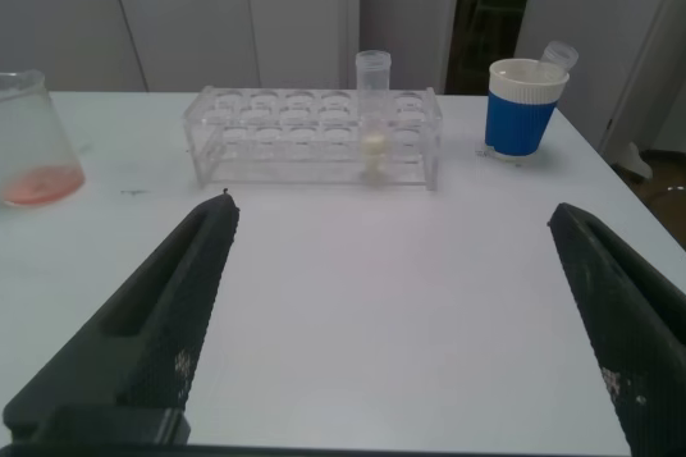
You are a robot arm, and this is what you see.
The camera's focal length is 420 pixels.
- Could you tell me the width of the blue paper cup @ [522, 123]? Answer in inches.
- Roughly 2.5 in.
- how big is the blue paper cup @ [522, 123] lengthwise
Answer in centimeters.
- close to 10.5 cm
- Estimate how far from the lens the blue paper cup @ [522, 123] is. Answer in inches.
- Roughly 16.7 in.
